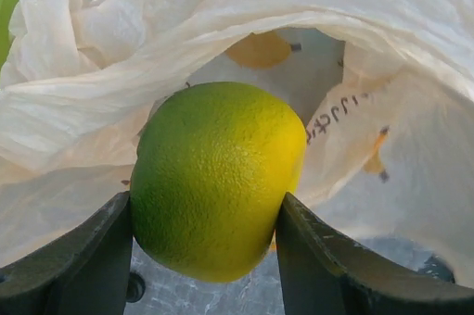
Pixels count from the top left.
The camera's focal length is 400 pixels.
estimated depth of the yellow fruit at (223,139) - 12.6 centimetres
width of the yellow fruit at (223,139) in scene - 5.2 centimetres
